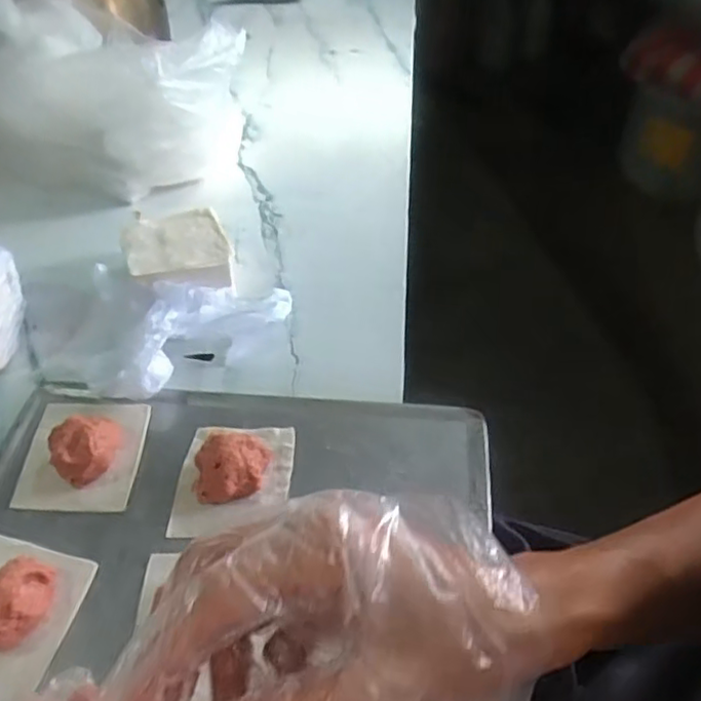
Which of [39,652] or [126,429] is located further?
[126,429]

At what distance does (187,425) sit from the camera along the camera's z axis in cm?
46.9

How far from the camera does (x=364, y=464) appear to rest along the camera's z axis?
446 millimetres

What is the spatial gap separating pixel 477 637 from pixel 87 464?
30.7cm

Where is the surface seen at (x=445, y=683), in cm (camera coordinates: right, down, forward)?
(2.8, 9.6, 19.5)

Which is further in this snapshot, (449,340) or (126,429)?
(449,340)

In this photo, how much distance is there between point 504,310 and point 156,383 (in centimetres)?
132.0

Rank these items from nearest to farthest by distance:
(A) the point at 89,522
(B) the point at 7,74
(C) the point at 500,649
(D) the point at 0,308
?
(C) the point at 500,649, (A) the point at 89,522, (D) the point at 0,308, (B) the point at 7,74

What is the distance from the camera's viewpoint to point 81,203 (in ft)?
2.175

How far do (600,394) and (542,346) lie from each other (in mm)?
171

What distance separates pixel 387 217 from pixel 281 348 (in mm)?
210

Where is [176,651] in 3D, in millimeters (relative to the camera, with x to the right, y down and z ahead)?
(-49, 85, 188)

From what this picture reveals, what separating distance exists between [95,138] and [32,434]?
0.278 meters

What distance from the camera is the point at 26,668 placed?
0.362 m

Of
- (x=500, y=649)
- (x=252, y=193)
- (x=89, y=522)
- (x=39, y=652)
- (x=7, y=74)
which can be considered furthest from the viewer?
(x=252, y=193)

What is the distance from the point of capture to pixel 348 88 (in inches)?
34.15

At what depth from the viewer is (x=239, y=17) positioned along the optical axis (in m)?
0.985

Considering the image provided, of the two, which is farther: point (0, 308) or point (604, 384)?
point (604, 384)

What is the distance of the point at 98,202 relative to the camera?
2.171ft

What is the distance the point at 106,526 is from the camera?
421 millimetres

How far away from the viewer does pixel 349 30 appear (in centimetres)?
93.5

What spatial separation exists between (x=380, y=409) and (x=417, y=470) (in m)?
0.053

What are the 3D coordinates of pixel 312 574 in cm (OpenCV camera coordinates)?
(-1.1, 6.7, 19.9)
